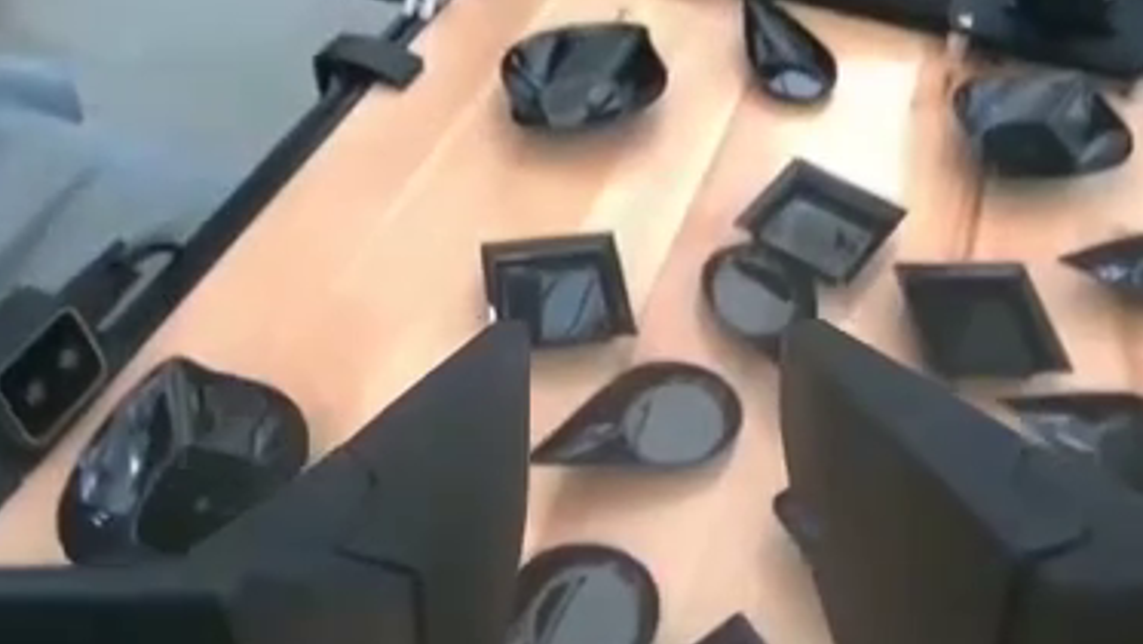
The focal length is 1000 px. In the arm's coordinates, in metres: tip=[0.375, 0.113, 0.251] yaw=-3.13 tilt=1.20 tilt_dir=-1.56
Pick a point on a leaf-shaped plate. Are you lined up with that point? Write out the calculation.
Leaf-shaped plate: pixel (641, 421)
Spot straight below the gripper: below the picture
Offset right in the picture ≈ 0.022 m
Offset up in the picture ≈ 0.168 m
Picture right, in the arm's axes = (cos(yaw), sin(yaw)) = (cos(-3.13), sin(-3.13)) = (-1.000, -0.012)
Picture up, in the arm's axes = (-sin(yaw), cos(yaw)) = (0.012, -1.000)
Move = offset right × picture right + offset up × picture up = 0.022 × (-1.000, -0.012) + 0.168 × (0.012, -1.000) = (-0.020, -0.168) m
New position = tip + move = (0.375, 0.113) + (-0.020, -0.168) = (0.355, -0.055) m
Distance to move = √((-0.020)² + (-0.168)²) = 0.169 m
Lined up (within 0.02 m)? 0.169 ≥ 0.02, so no
